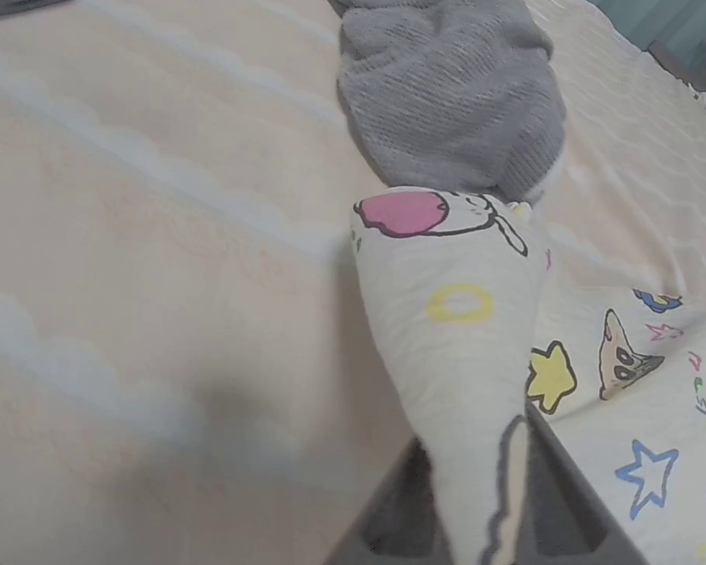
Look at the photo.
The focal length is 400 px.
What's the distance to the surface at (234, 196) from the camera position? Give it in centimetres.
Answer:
Judging by eye, the surface at (234, 196) is 15.8 cm from the camera.
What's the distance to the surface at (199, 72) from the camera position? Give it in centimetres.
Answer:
Judging by eye, the surface at (199, 72) is 17.9 cm from the camera.
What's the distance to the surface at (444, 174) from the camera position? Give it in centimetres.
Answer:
Judging by eye, the surface at (444, 174) is 17.8 cm from the camera.
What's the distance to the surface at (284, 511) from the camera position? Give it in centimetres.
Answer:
Judging by eye, the surface at (284, 511) is 11.6 cm from the camera.
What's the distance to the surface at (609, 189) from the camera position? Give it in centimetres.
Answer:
Judging by eye, the surface at (609, 189) is 25.8 cm from the camera.
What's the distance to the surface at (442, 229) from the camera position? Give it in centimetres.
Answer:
Judging by eye, the surface at (442, 229) is 8.0 cm from the camera.
